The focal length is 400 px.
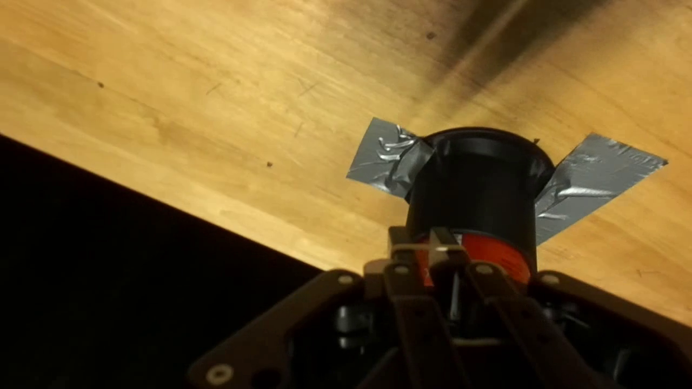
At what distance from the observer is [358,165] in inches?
11.63

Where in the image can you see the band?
[440, 248]

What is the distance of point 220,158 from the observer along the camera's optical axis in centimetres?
33.1

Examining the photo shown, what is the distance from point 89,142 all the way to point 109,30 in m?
0.15

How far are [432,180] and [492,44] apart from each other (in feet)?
0.27

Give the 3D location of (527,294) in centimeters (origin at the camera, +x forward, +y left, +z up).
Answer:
(11.8, -5.3, -2.9)

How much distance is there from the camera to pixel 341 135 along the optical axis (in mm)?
275

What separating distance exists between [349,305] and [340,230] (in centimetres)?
26.6

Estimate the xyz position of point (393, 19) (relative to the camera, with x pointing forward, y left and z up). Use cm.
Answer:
(19.8, -2.3, 8.8)

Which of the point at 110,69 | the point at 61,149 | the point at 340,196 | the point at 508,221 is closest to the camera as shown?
the point at 508,221

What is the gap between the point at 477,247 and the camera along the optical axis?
0.20 metres

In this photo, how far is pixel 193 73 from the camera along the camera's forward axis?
0.848 ft

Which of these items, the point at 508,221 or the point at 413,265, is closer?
the point at 413,265

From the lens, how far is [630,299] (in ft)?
1.20

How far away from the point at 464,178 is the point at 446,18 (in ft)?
0.29

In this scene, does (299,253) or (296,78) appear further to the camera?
(299,253)

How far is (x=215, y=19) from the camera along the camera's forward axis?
221mm

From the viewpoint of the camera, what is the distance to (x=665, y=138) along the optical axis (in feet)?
0.72
